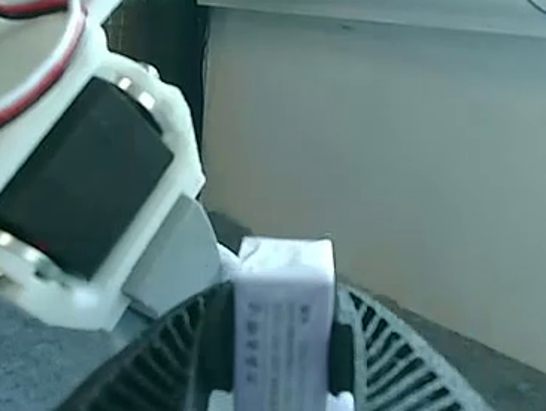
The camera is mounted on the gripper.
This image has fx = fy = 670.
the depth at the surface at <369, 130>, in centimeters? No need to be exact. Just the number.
56
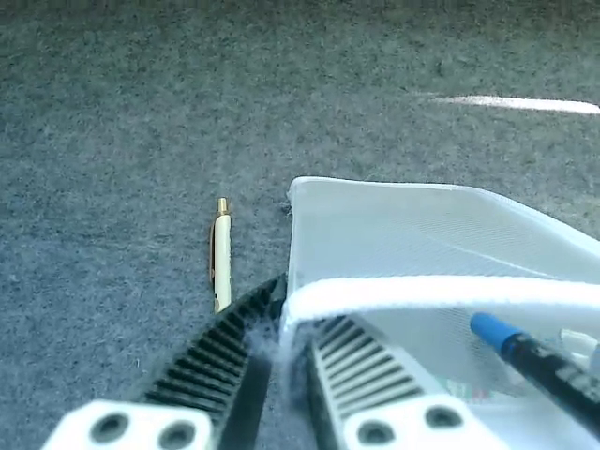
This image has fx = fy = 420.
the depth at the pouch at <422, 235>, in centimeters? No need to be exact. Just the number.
25
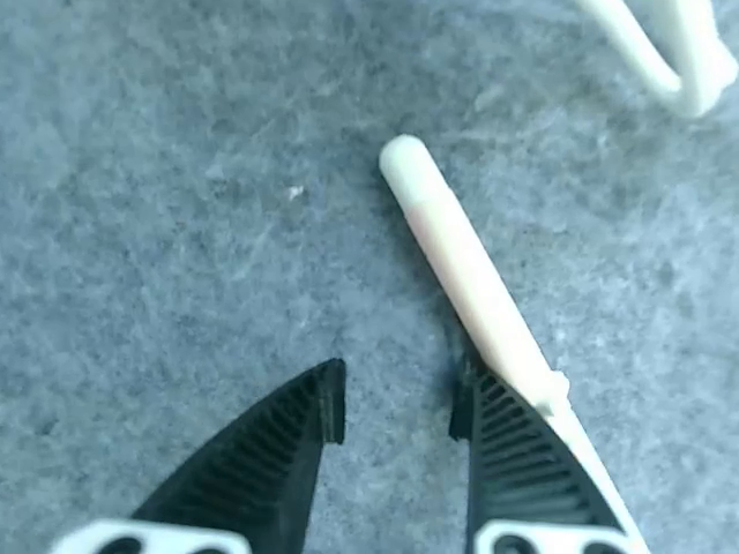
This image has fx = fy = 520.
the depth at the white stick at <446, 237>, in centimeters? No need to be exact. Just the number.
11
